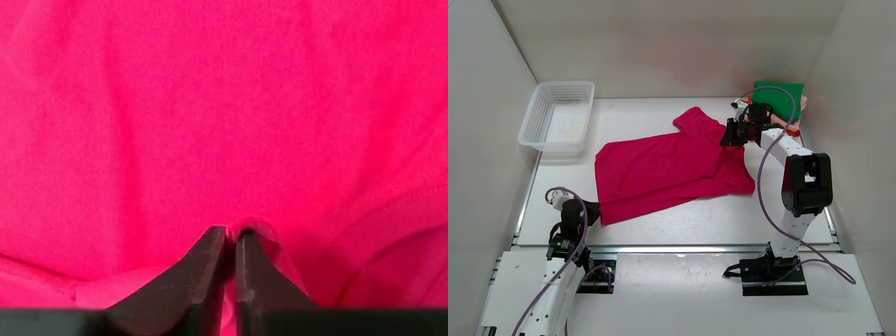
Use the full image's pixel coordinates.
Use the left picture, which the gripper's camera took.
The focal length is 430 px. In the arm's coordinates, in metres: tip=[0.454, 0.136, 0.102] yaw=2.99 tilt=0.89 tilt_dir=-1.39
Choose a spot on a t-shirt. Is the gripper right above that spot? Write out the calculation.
T-shirt: pixel (226, 66)
Spot straight below the gripper: (298, 214)
Error right in the picture ≈ -0.042 m
Error up in the picture ≈ 0.081 m
Picture right, in the arm's axes = (cos(yaw), sin(yaw)) = (cos(2.99), sin(2.99)) = (-0.989, 0.151)
Picture up, in the arm's axes = (-sin(yaw), cos(yaw)) = (-0.151, -0.989)
Move = error right × picture right + error up × picture up = -0.042 × (-0.989, 0.151) + 0.081 × (-0.151, -0.989) = (0.029, -0.086) m
Target = tip + move = (0.454, 0.136) + (0.029, -0.086) = (0.483, 0.050) m
Length of the move = √(0.029² + (-0.086)²) = 0.091 m
Lined up (within 0.02 m)? 0.091 ≥ 0.02, so no
